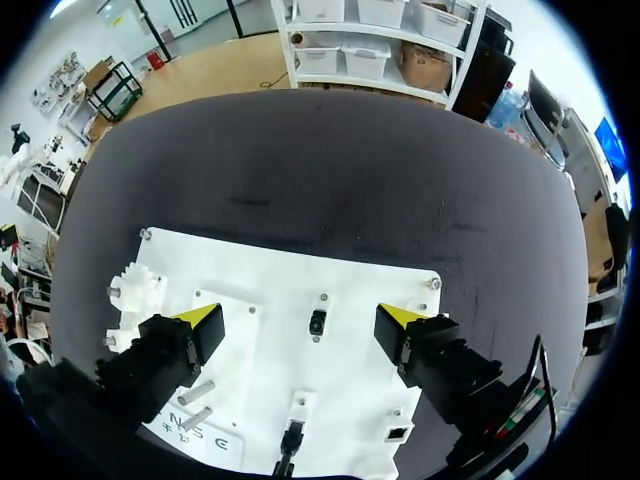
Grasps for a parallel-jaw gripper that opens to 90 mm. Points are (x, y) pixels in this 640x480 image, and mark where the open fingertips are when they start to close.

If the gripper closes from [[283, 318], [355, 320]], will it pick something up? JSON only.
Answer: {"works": true}

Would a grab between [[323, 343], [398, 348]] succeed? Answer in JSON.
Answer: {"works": false, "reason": "finger_hits_object"}

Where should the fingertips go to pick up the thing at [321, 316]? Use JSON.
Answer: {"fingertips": [[296, 318], [341, 323]]}

